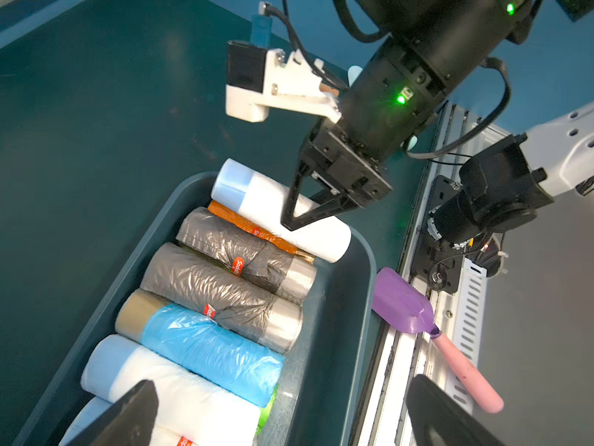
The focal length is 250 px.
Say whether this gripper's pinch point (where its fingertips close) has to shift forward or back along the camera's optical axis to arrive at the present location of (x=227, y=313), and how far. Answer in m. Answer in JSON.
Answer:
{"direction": "forward", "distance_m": 0.127}

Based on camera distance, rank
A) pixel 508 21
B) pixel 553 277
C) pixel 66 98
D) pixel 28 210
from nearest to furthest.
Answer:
pixel 508 21 < pixel 28 210 < pixel 66 98 < pixel 553 277

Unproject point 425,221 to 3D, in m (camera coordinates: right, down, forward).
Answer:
(0.212, 0.000, 0.435)

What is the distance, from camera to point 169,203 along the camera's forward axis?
27.1 centimetres

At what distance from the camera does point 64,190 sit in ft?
1.044

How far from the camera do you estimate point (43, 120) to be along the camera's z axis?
354 millimetres

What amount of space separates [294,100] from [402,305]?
0.901 feet

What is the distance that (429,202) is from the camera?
0.455 metres

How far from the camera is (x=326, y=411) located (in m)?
0.250

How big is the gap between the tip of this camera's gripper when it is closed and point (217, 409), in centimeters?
14.4

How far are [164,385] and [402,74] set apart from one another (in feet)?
0.917

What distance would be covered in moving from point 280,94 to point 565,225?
61.8cm

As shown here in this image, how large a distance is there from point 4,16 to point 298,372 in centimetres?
68.6

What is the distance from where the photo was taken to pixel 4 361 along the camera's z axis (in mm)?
229

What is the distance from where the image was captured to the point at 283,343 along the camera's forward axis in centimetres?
22.5

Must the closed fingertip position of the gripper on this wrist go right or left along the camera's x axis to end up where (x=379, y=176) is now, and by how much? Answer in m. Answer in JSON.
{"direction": "right", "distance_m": 0.067}

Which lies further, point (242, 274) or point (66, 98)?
point (66, 98)

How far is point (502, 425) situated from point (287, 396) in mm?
283

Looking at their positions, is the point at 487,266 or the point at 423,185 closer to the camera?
the point at 487,266

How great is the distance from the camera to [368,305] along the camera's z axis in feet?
0.901

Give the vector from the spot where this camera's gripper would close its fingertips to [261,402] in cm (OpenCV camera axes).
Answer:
(-2.5, 8.8, 11.4)

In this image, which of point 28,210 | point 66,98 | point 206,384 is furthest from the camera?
point 66,98

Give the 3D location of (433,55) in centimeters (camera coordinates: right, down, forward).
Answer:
(8.1, -9.4, 16.4)

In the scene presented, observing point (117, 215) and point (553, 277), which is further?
point (553, 277)

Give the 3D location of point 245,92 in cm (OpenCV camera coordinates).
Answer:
(-4.0, -9.0, 19.1)

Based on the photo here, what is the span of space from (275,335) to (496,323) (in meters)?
0.358

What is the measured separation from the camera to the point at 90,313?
26.6 centimetres
